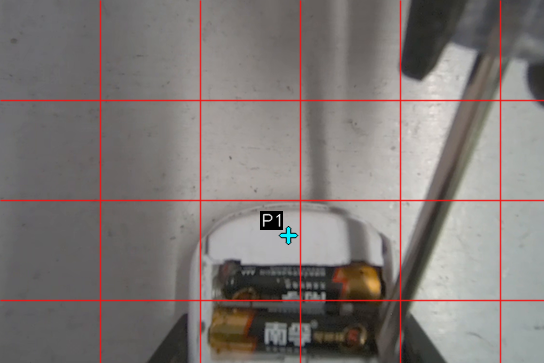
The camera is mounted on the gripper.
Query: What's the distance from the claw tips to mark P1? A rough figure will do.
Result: 3 cm
